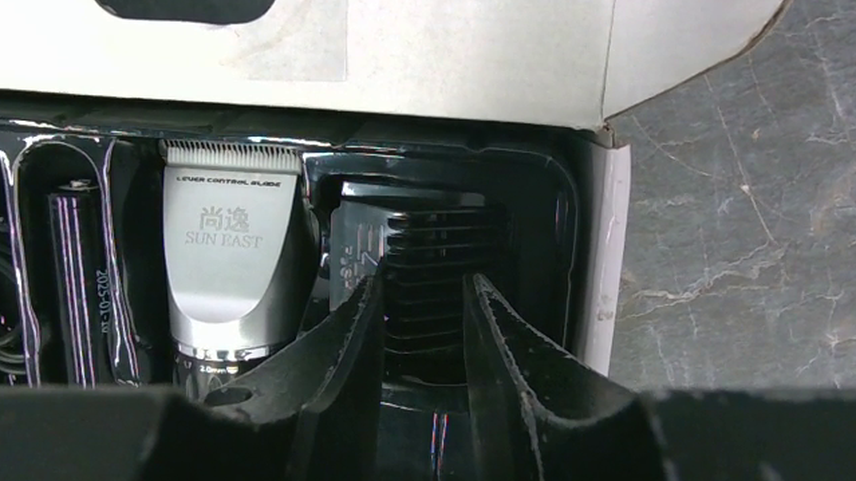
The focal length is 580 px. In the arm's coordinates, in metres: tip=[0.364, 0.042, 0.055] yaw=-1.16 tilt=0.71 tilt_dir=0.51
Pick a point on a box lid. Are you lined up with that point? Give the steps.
Box lid: pixel (497, 8)
Where the gripper would land if lowered straight down: (425, 285)
Offset right in the image ≈ 0.018 m
Offset up in the image ≈ 0.065 m
Image right, in the arm's axes = (cos(yaw), sin(yaw)) = (cos(-1.16), sin(-1.16)) = (0.399, -0.917)
Image up, in the arm's axes = (-sin(yaw), cos(yaw)) = (0.917, 0.399)
Move = offset right × image right + offset up × image up = 0.018 × (0.399, -0.917) + 0.065 × (0.917, 0.399) = (0.067, 0.009) m
Target = tip + move = (0.364, 0.042) + (0.067, 0.009) = (0.431, 0.051) m
Length of the move = √(0.067² + 0.009²) = 0.068 m
Lined up (within 0.02 m)? 0.068 ≥ 0.02, so no
